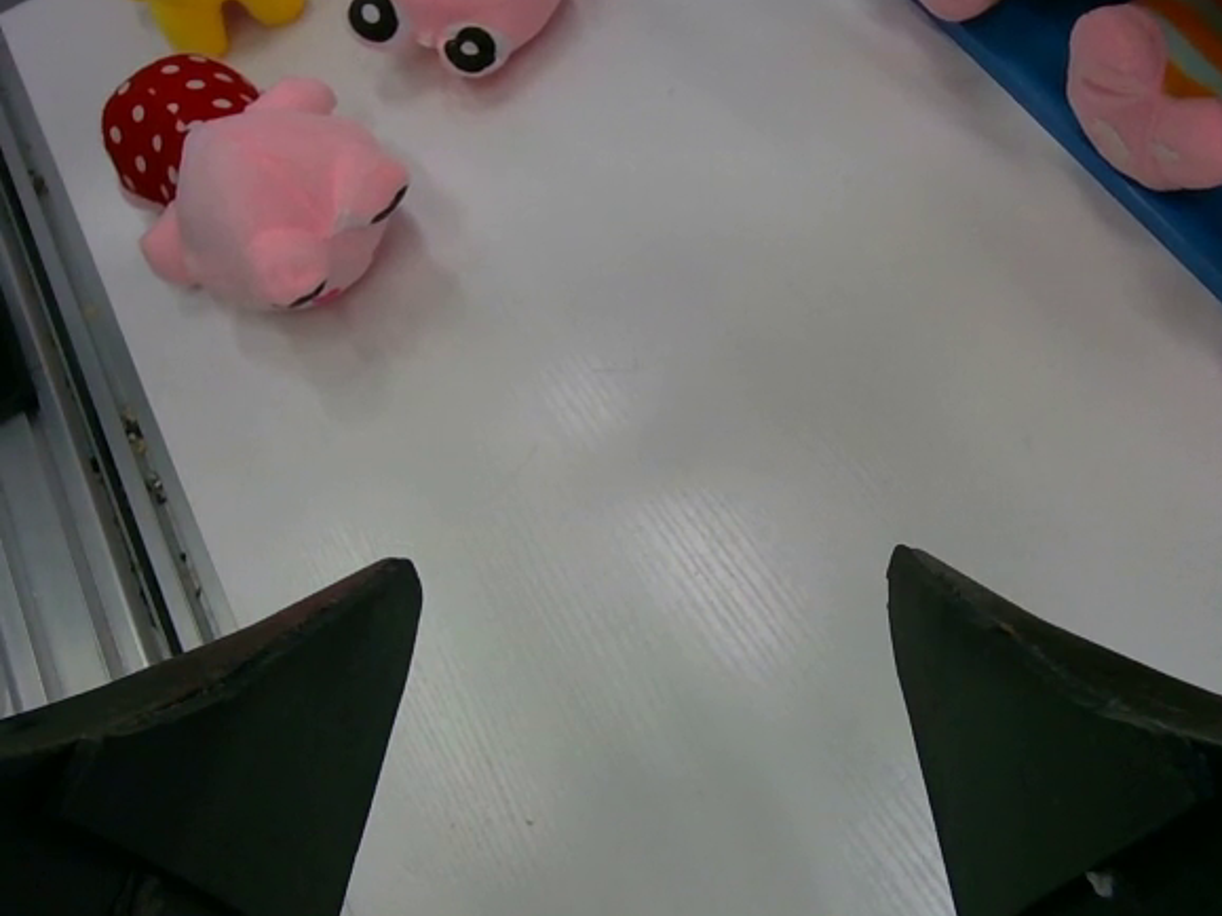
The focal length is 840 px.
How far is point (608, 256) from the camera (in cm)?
44.3
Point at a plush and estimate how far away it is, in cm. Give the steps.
Location: (471, 5)
Opposite edges: (349, 14), (551, 14)
Size in the image = 551 - 349 = 202 px
Physical size ≈ 11.5 cm
Distance = focal length * physical size / size in the image = 840 * 11.5 / 202 = 47.8 cm
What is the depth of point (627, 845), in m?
0.326
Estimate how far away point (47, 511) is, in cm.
42.1
